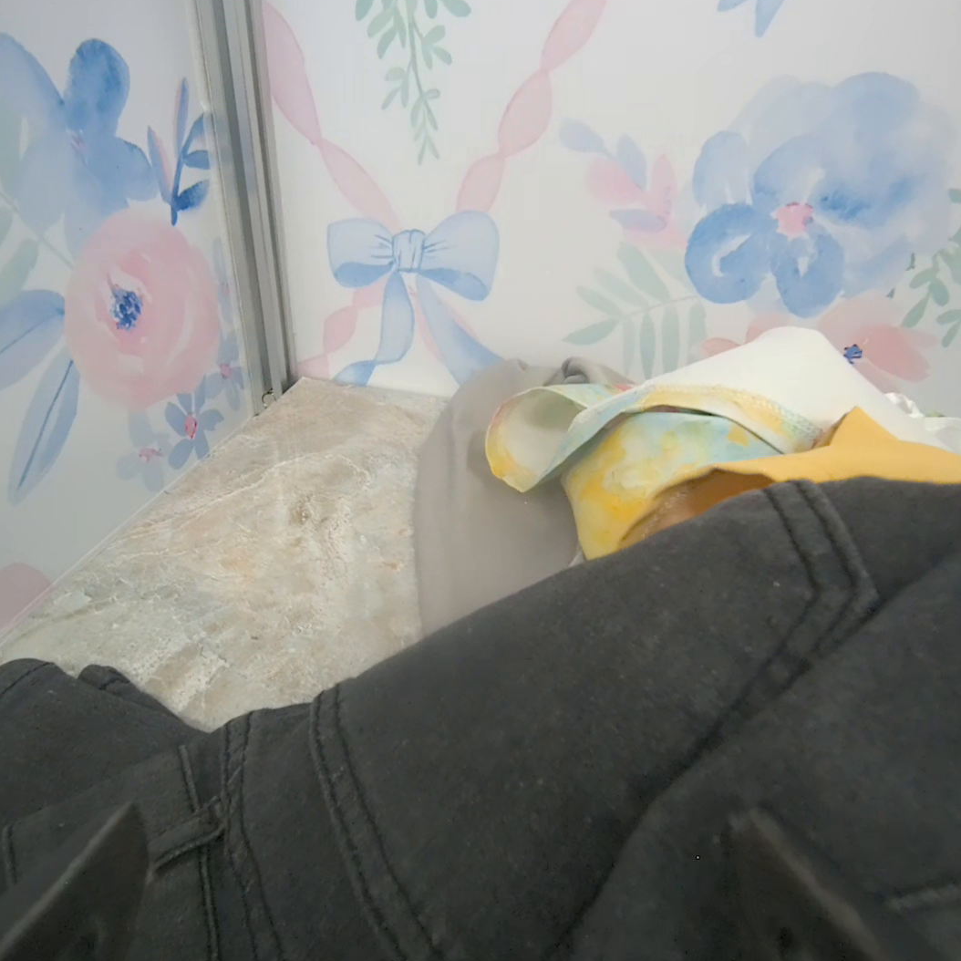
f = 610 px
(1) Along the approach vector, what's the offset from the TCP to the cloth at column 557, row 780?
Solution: About 2.3 centimetres.
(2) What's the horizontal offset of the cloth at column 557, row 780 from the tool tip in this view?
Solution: 2.5 centimetres to the right.
